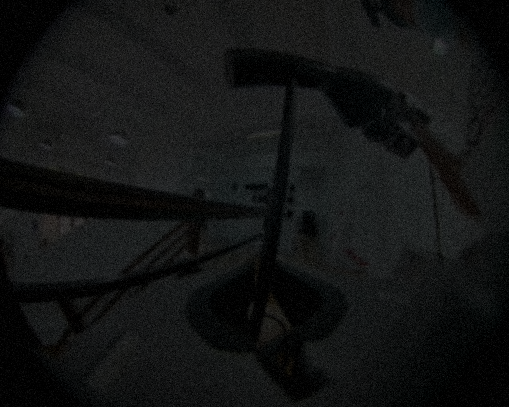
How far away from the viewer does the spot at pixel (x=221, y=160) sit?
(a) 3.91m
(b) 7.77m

a

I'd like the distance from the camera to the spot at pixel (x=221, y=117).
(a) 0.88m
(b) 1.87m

b

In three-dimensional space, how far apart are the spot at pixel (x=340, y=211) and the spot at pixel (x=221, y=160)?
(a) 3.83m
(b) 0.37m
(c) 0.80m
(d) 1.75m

a

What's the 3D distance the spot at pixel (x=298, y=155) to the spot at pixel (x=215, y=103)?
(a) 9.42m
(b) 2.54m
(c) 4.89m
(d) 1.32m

b

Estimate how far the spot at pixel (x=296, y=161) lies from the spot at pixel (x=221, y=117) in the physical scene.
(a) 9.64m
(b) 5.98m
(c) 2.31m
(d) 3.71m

c

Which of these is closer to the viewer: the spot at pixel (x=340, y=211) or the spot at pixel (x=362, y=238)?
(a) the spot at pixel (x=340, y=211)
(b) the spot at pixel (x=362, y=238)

b

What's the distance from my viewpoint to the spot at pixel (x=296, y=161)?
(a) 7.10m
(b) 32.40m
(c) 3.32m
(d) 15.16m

c

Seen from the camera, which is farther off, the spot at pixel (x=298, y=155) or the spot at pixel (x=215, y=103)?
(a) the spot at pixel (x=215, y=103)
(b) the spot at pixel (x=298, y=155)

b

